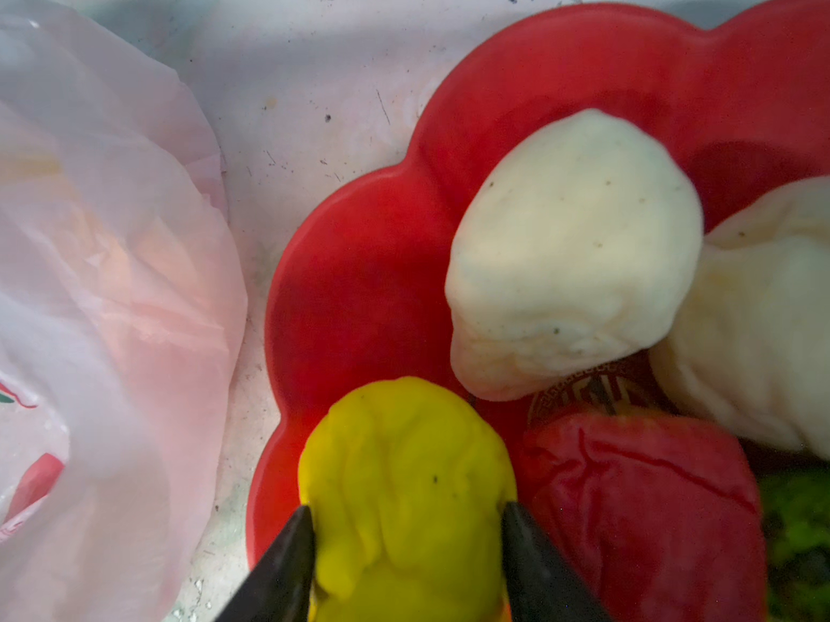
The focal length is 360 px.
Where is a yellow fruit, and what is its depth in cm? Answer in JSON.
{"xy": [407, 485], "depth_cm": 8.2}
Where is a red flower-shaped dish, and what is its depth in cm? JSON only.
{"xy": [772, 98], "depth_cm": 10.3}
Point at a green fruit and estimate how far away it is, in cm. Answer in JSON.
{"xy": [815, 527], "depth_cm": 8.4}
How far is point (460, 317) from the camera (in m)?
0.106
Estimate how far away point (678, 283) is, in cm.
8.6
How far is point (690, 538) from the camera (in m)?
0.084
